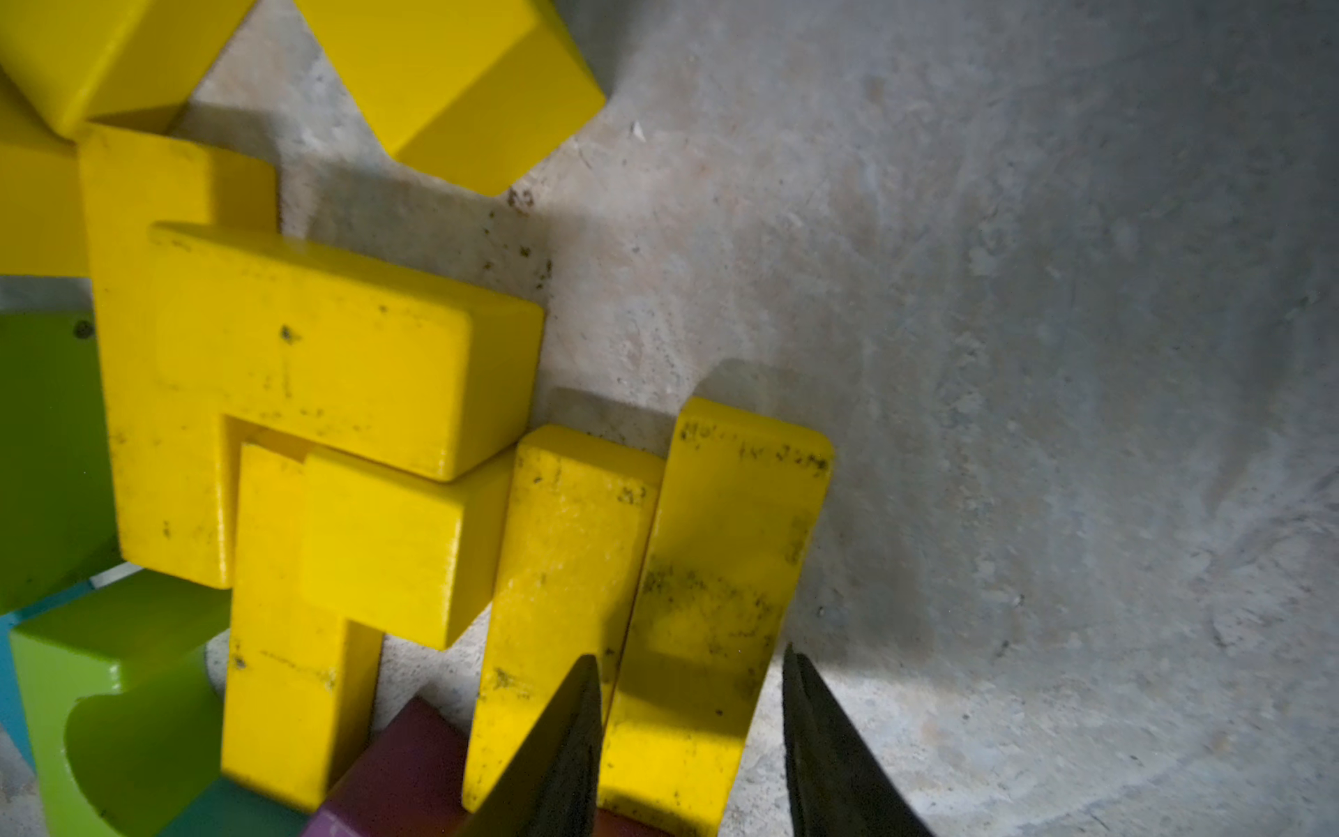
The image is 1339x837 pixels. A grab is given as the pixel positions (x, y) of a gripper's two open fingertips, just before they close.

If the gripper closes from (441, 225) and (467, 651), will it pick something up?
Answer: Yes

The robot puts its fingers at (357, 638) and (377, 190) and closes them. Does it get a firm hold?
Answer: Yes

